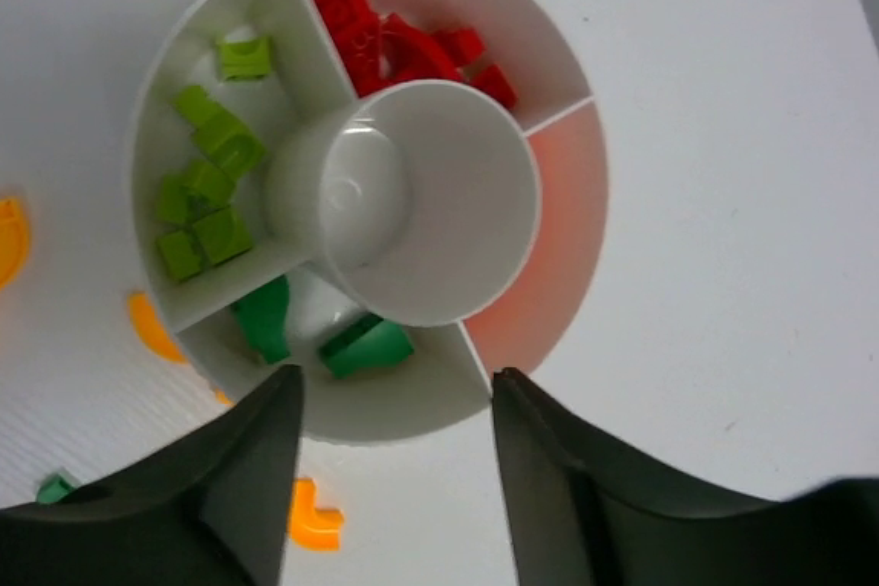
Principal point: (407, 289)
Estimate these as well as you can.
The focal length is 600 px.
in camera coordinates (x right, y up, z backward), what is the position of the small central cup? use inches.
[0.0, 1.5, -9.3]

